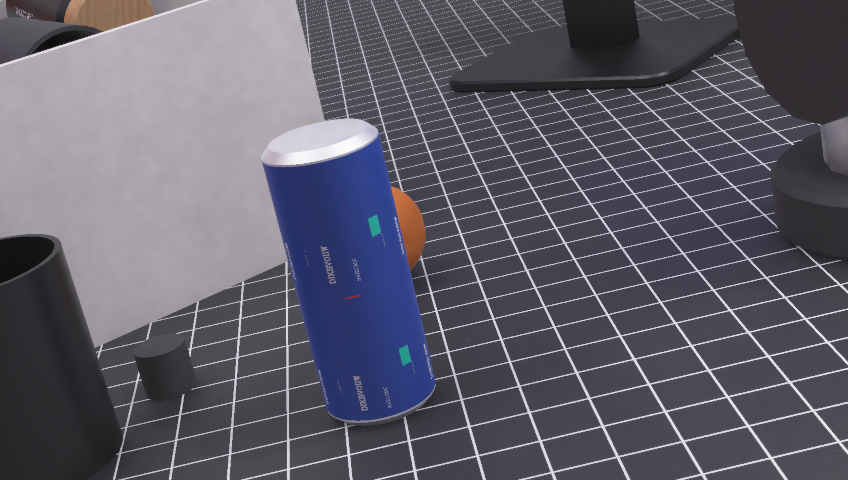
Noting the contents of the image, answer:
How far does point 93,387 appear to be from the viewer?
0.641 meters

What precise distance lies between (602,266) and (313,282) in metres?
0.205

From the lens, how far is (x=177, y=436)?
659 millimetres

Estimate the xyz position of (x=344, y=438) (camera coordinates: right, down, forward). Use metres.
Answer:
(-0.036, 0.090, 0.621)

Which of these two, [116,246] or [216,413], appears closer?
[216,413]

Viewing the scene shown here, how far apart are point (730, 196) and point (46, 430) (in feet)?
1.356

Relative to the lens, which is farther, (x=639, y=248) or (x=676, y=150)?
(x=676, y=150)

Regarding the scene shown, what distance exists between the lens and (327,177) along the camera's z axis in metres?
0.581

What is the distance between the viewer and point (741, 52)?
1099 millimetres

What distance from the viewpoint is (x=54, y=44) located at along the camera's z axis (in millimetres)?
889

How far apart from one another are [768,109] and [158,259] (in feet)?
1.416

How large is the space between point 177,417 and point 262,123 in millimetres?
223

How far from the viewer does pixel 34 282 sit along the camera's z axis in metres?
0.608

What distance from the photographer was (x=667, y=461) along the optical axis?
545mm

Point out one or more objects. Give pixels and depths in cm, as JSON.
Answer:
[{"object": "monitor", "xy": [599, 52], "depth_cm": 115.5}, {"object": "can", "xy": [350, 270], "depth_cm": 59.6}]

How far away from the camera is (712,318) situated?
0.658m

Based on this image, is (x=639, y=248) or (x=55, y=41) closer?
(x=639, y=248)

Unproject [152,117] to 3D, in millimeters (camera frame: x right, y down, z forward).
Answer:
(-157, -71, 789)
